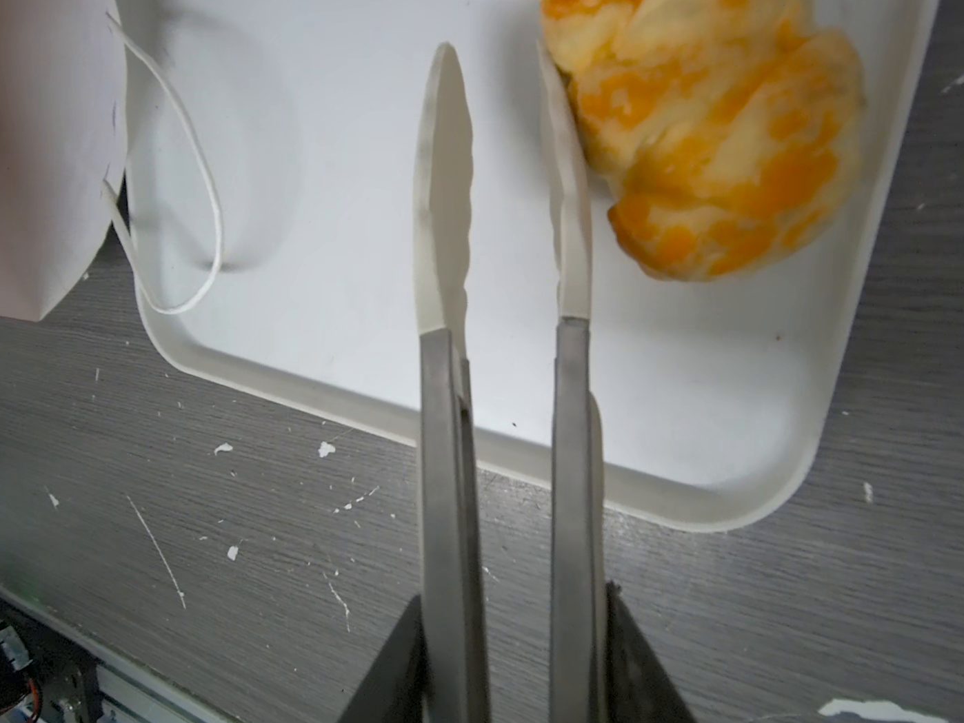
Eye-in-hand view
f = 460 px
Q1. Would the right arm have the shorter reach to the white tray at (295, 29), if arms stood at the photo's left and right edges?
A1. No.

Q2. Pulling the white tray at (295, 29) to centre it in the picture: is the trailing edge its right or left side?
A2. Left.

